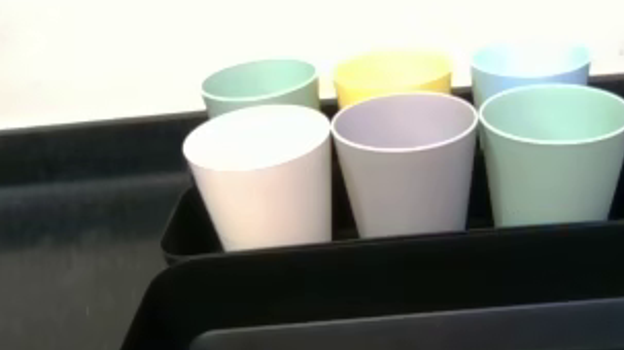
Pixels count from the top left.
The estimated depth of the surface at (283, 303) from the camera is three hundred forty millimetres.
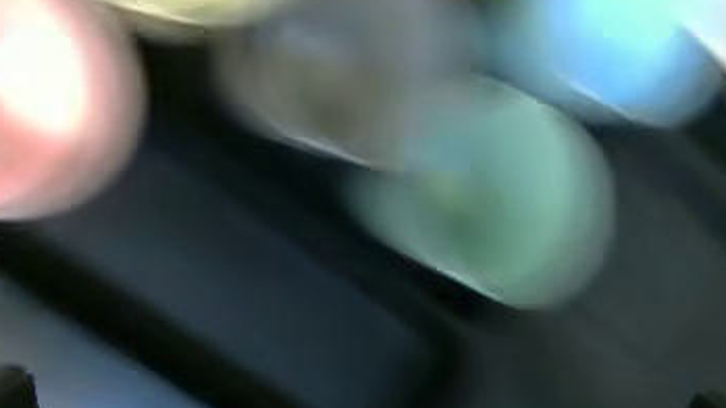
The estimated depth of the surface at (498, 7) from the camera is two hundred sixty-six millimetres.
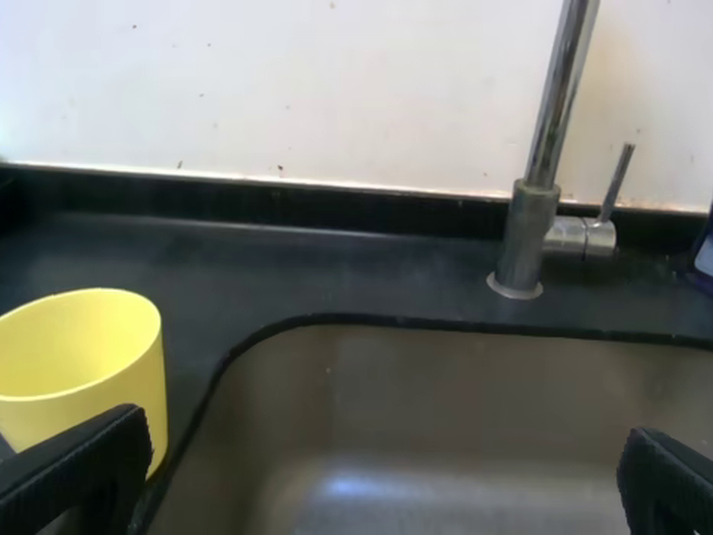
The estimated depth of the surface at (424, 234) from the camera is four hundred eighty-four millimetres.
